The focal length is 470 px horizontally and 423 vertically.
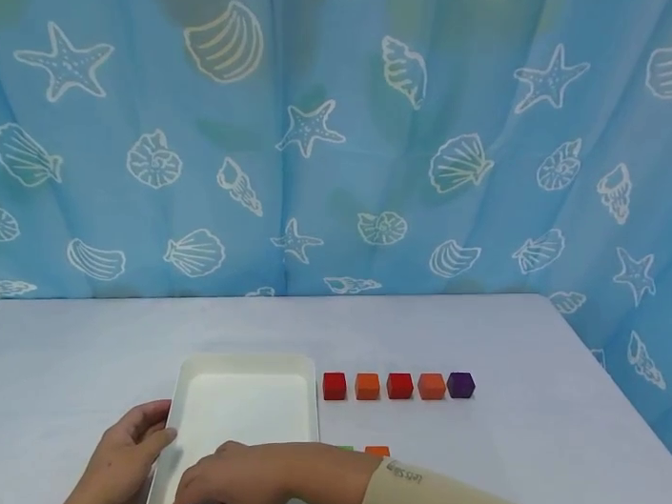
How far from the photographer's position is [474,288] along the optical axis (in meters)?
0.89

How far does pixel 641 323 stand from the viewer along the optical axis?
0.78 meters

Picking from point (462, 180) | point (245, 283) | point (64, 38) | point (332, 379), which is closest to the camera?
point (64, 38)

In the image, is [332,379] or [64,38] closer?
[64,38]

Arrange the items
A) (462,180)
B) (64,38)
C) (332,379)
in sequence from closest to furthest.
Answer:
(64,38) → (332,379) → (462,180)

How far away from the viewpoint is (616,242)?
2.712 ft

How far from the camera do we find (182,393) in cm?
61.4

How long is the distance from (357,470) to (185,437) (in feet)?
0.89

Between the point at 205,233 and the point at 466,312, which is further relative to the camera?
the point at 466,312

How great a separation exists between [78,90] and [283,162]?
268 millimetres

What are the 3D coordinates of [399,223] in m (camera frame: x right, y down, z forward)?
(0.100, -0.048, 0.767)

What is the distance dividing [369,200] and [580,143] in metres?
0.33

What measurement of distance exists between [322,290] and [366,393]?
0.803 feet

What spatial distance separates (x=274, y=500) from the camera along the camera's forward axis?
1.408 ft

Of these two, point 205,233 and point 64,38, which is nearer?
point 64,38

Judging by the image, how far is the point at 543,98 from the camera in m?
0.68

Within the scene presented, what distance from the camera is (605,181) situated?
2.614ft

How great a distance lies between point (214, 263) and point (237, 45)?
0.36 metres

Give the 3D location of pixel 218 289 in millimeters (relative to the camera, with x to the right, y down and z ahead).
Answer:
(-206, 72, 812)

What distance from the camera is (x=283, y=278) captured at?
2.687ft

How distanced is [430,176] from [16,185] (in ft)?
1.92

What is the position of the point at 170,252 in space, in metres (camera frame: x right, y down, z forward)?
(-0.266, 0.002, 0.747)

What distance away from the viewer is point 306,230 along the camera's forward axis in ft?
2.52
